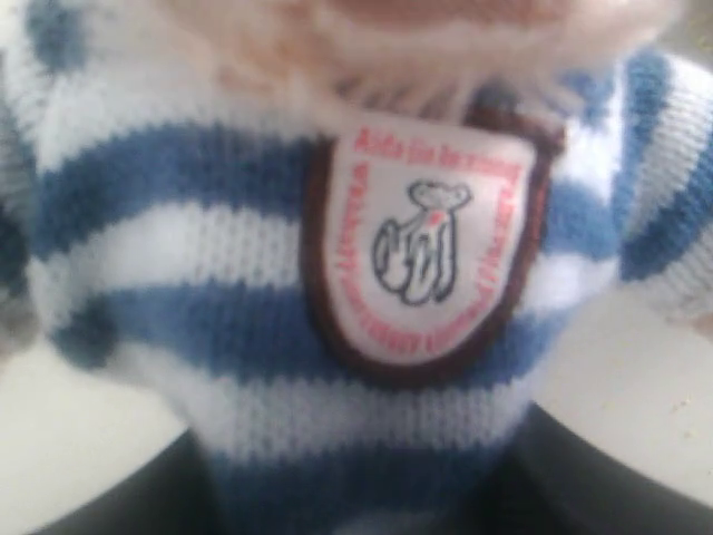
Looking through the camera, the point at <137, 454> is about 22.8 cm away.
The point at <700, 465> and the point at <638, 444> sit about 2.5 cm from each other.
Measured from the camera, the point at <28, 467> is 23.3 cm away.
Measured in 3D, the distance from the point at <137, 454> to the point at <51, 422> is 3.8 cm.
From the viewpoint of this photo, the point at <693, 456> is 21.7 cm away.
